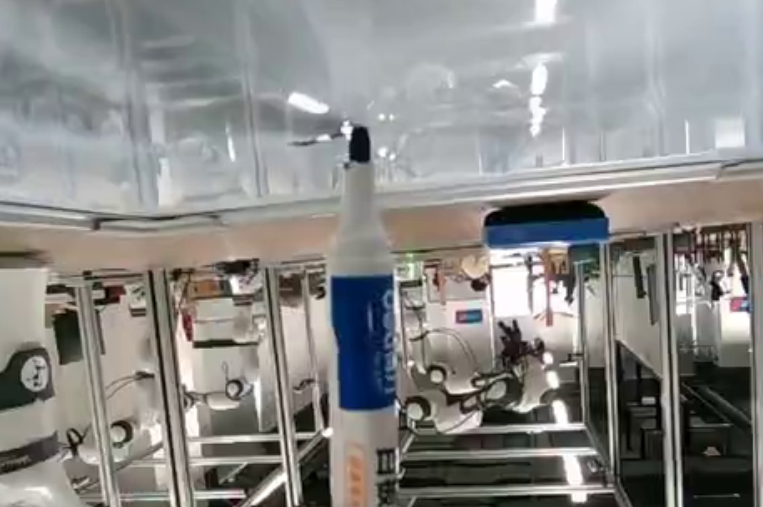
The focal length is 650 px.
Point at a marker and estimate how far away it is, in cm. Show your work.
Pixel: (361, 261)
Edges: (333, 426), (397, 425)
Apparent size = √((397 − 333)² + (426 − 425)²) = 64 px
Actual size ≈ 1.3 cm
Distance from the camera = focal length × actual size ÷ apparent size = 650 × 1.3 ÷ 64 = 13.2 cm
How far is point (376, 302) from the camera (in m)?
0.125
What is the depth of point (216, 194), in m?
0.245
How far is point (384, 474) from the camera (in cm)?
13.3
